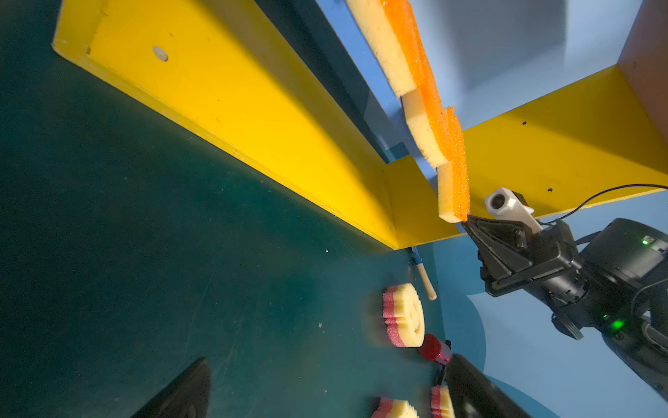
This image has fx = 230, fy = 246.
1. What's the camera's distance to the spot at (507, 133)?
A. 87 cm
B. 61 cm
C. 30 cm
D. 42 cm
D
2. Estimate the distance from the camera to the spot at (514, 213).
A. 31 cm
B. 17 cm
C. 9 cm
A
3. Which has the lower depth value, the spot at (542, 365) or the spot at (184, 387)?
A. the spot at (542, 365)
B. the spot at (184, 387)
B
